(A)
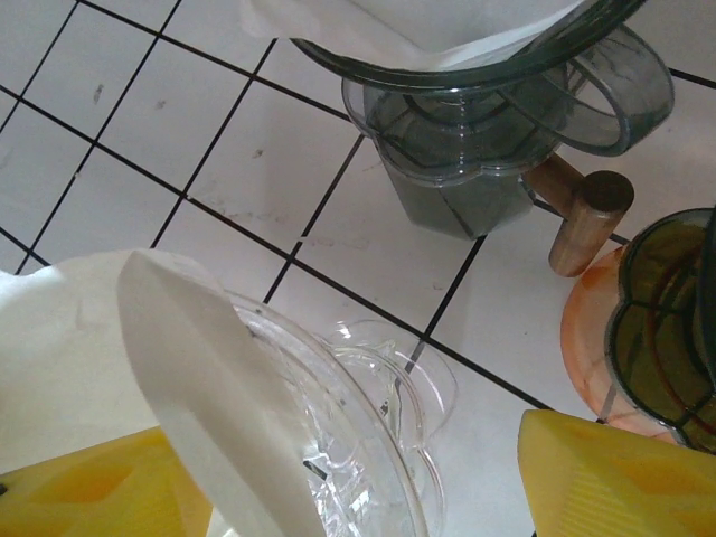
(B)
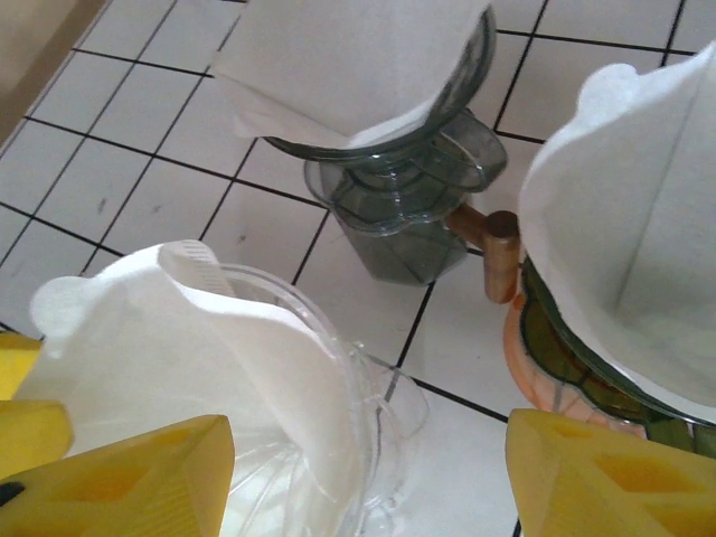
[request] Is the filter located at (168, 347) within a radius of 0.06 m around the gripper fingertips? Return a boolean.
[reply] False
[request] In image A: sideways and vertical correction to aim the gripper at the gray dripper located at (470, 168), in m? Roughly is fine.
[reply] Right by 0.04 m; up by 0.03 m.
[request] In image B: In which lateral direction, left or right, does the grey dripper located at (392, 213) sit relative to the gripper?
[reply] Right.
